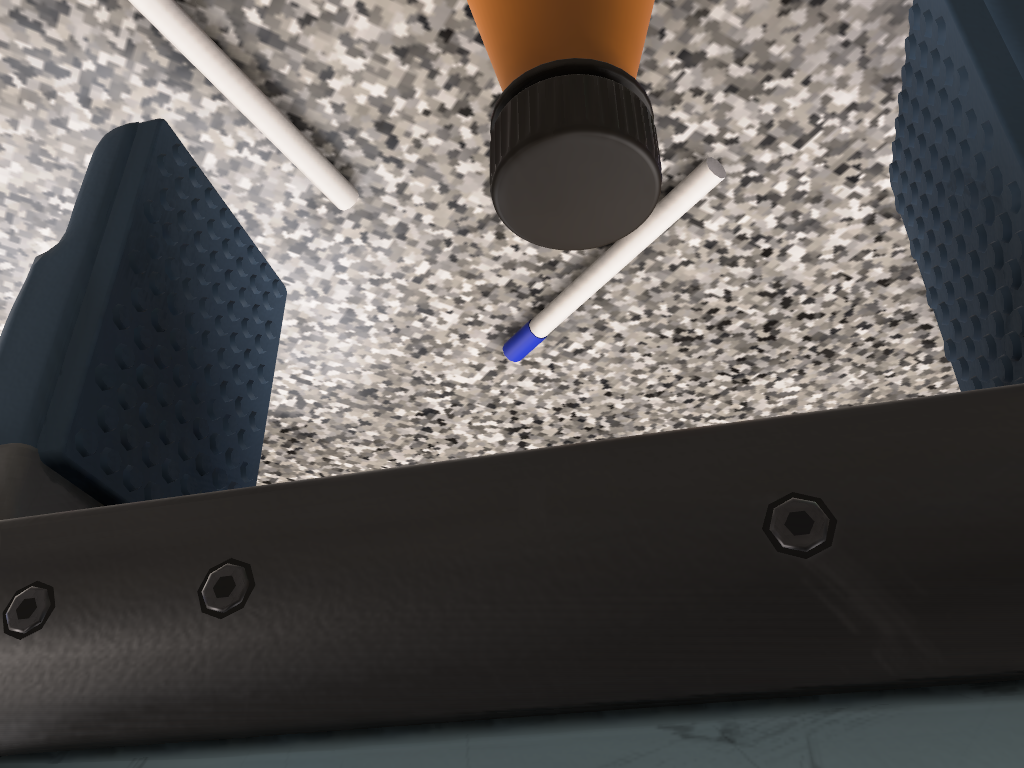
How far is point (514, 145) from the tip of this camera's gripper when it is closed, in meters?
0.005

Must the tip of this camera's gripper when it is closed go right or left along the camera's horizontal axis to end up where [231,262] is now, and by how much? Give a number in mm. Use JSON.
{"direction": "left", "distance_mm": 46}

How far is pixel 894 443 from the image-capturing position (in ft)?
0.209

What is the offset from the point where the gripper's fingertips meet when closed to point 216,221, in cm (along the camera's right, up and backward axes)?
(-4.7, -1.0, -0.3)

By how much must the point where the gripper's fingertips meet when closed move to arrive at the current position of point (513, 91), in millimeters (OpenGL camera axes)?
(-4, 11, -10)

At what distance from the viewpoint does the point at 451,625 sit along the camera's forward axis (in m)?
0.064

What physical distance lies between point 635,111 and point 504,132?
1.9cm

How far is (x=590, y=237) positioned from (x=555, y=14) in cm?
3.5

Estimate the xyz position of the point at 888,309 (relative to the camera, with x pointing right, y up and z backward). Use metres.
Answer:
(0.174, 0.034, -0.420)

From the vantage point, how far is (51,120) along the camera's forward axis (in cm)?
32.4

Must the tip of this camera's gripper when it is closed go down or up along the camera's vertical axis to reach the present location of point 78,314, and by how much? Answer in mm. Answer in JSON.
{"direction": "down", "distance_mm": 25}

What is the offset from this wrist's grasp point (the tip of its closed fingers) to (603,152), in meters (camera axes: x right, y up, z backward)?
(0.009, 0.000, -0.002)

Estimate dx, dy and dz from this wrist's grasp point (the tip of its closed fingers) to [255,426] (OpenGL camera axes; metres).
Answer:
(-0.042, -0.039, -0.005)

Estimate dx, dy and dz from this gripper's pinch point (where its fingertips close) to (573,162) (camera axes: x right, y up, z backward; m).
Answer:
(0.005, -0.001, -0.004)

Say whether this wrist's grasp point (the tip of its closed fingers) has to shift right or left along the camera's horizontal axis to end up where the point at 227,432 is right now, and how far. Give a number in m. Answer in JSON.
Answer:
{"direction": "left", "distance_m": 0.043}

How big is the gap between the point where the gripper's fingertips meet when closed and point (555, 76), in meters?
0.015

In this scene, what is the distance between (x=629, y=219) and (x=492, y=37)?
0.135ft

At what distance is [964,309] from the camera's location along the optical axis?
0.344 ft

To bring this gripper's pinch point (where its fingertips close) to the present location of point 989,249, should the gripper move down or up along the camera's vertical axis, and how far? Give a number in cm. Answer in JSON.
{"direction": "down", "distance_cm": 1.9}

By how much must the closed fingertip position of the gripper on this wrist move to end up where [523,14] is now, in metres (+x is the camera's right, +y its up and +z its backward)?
(-0.002, 0.026, -0.019)
